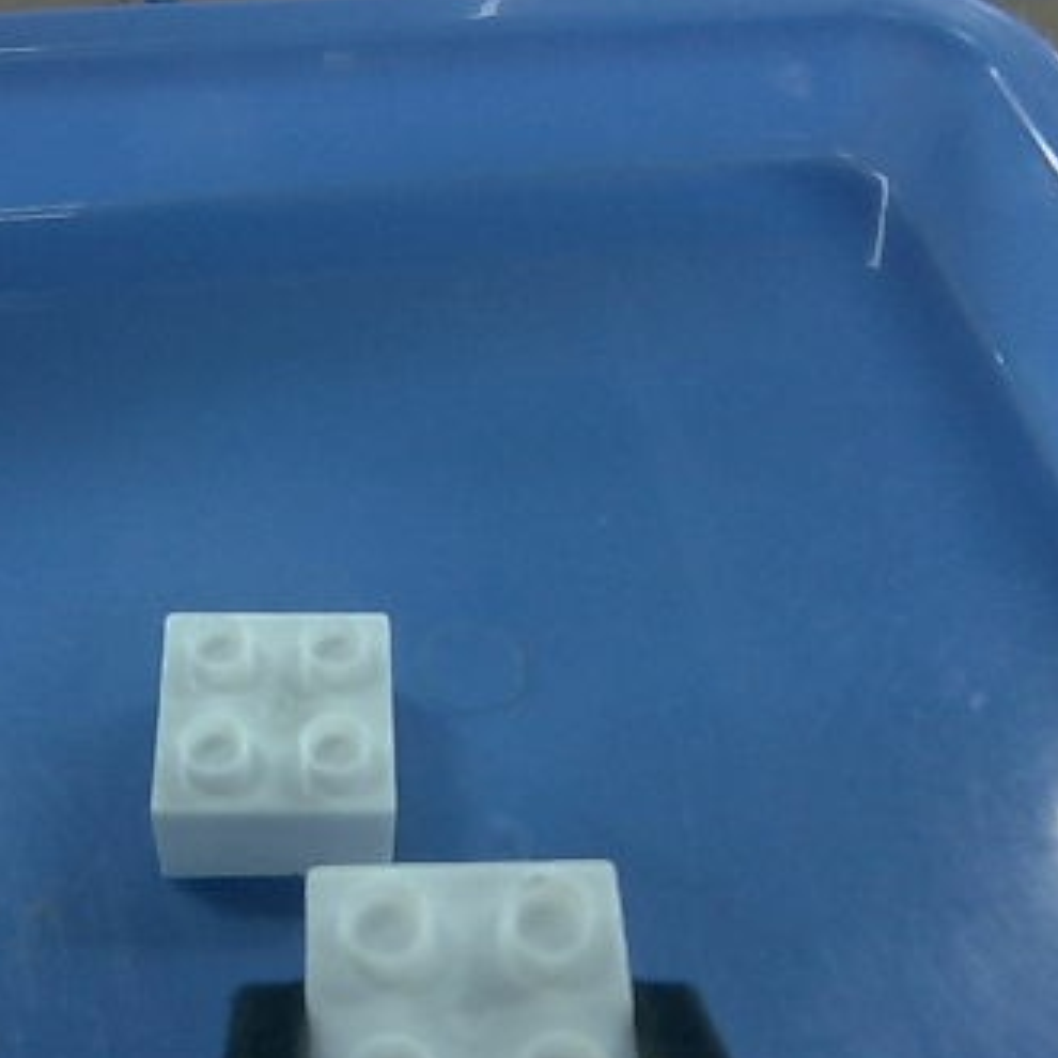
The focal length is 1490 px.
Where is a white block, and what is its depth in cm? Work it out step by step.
Position in the image: (274, 706)
Edges: (274, 617), (274, 873)
Apparent size = 873 - 617 = 256 px
Real size: about 3.5 cm
Distance = focal length * real size / apparent size = 1490 * 3.5 / 256 = 20.4 cm
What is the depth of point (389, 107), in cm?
28.9
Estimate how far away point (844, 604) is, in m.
0.239
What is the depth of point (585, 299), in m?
0.281
